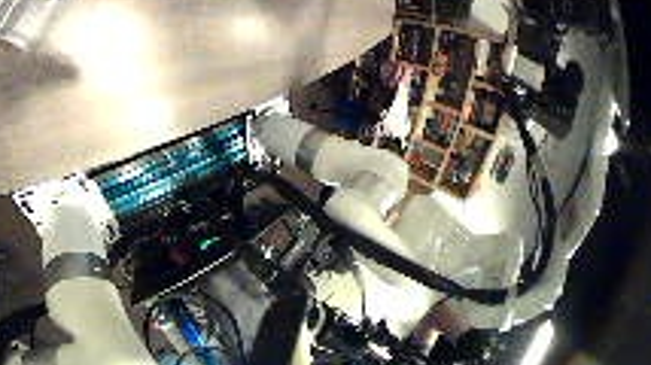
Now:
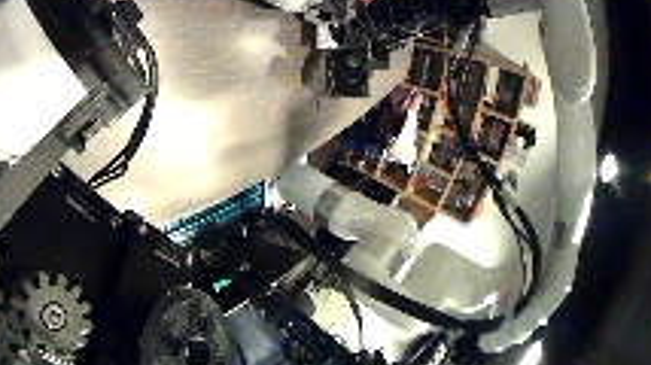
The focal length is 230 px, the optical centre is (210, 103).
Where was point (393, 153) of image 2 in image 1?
[386, 128]
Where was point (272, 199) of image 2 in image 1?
[255, 152]
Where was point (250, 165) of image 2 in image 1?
[226, 92]
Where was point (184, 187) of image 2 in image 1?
[151, 108]
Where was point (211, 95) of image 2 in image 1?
[173, 15]
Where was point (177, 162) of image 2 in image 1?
[143, 80]
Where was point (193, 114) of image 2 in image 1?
[156, 31]
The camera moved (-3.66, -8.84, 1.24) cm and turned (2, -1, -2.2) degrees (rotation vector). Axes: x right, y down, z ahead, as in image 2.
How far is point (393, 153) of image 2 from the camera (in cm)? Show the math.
In image 1: (386, 128)
Lens distortion: too large to triangulate
Depth by eye: about 126.0 cm
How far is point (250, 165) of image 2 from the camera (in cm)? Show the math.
In image 1: (226, 92)
Lens distortion: small
Corrected for the turn = (226, 92) rotated by (-2, 1, 2.2) degrees = (230, 101)
Disparity in y = 101 - 165 = -64 px
Pixels from centre = 101 - 103 = -2 px
Depth = (focal length * move down - pixels from centre * move ahead) / disparity = (230 * (-8.84) - (-2) * 1.24) / (-64) = (-2033.2 - (-2.48)) / (-64) = -2030.72 / (-64) = 31.7 cm
